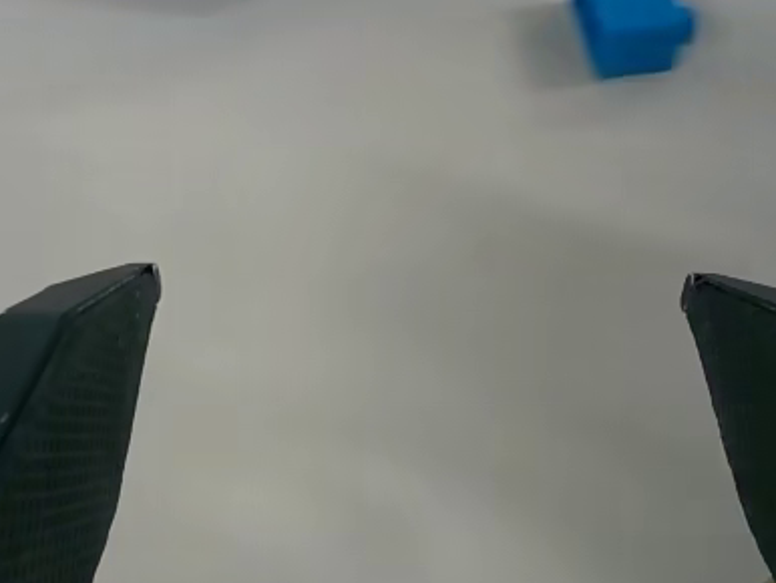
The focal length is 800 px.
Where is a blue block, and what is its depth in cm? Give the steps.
Pixel: (632, 11)
Edges: (578, 16), (681, 3)
Size in the image = sqrt((681 - 578)^2 + (16 - 3)^2) = 104 px
True size ≈ 2.4 cm
Distance from the camera = focal length * true size / size in the image = 800 * 2.4 / 104 = 18.5 cm
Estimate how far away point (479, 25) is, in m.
0.204
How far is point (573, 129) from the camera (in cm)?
17.9
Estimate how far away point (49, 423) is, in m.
0.068
